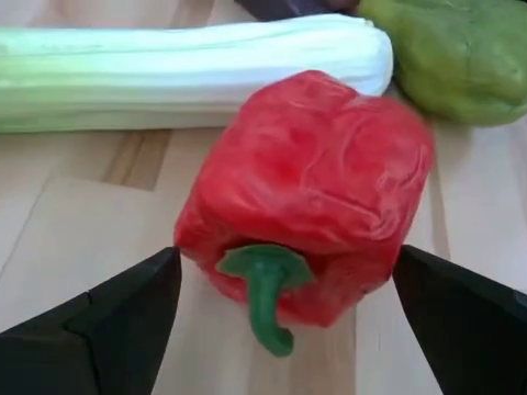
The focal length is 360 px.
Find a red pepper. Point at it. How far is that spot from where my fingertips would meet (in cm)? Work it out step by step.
Where the fingertips would meet: at (288, 262), depth ≈ 11.0 cm
Red pepper: at (312, 198), depth ≈ 8.5 cm
Forward = object depth − fingertip depth = 8.5 − 11.0 = -2.5 cm
Right of the fingertips ≈ 0.4 cm
Down from the fingertips ≈ -2.0 cm
Distance = √(forward² + right² + down²) = √((-2.5)² + 0.4² + (-2.0)²) = 3.2 cm
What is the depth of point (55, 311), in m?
0.07
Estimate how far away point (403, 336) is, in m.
0.14
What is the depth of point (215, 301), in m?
0.14
